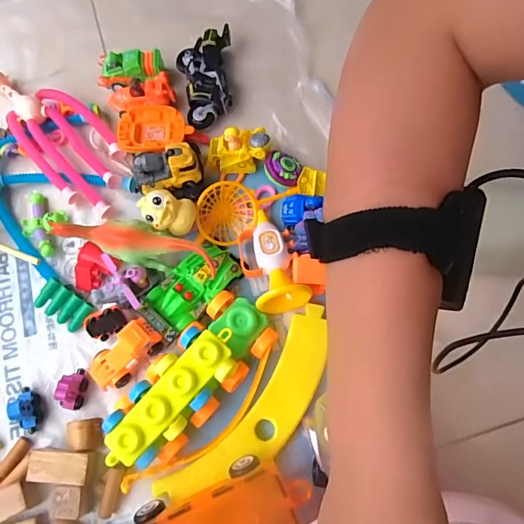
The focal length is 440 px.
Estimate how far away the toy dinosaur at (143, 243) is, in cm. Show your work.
Edge pixels: (49, 224), (215, 262)
Physical span ≈ 19.7 cm
Span in pixels = √((215 − 49)² + (262 − 224)²) = 170 px
Depth = focal length × physical span ÷ span in pixels = 440 × 19.7 ÷ 170 = 51.0 cm
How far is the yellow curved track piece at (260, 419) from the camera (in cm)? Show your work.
Edge pixels: (323, 310), (165, 499)
Physical span ≈ 26.2 cm
Span in pixels = √((323 − 165)² + (499 − 310)²) = 246 px
Depth = focal length × physical span ÷ span in pixels = 440 × 26.2 ÷ 246 = 46.9 cm
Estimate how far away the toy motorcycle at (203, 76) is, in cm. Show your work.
Edge pixels: (206, 29), (206, 128)
Physical span ≈ 13.8 cm
Span in pixels = 128 − 29 = 99 px
Depth = focal length × physical span ÷ span in pixels = 440 × 13.8 ÷ 99 = 61.3 cm
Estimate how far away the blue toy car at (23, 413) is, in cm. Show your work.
Edge pixels: (25, 387), (25, 433)
Physical span ≈ 5.0 cm
Span in pixels = 433 − 387 = 46 px
Depth = focal length × physical span ÷ span in pixels = 440 × 5.0 ÷ 46 = 47.8 cm
